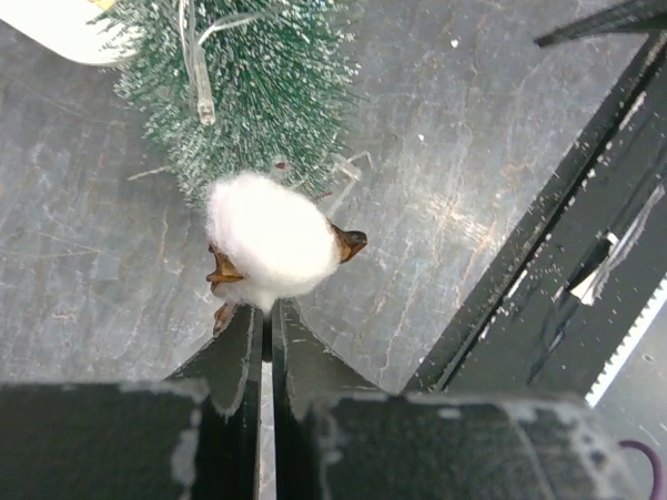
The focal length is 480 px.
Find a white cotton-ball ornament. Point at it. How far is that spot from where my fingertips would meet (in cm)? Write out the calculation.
Where the fingertips would meet: at (268, 295), depth ≈ 14.9 cm
White cotton-ball ornament: at (275, 236), depth ≈ 10.7 cm
Ahead = object depth − fingertip depth = 10.7 − 14.9 = -4.2 cm
Right of the fingertips ≈ 0.2 cm
Down from the fingertips ≈ -1.8 cm
Straight-line distance = √(ahead² + right² + down²) = √((-4.2)² + 0.2² + (-1.8)²) = 4.6 cm
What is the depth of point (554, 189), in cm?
46.4
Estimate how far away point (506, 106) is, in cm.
46.4
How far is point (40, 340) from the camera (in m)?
0.464
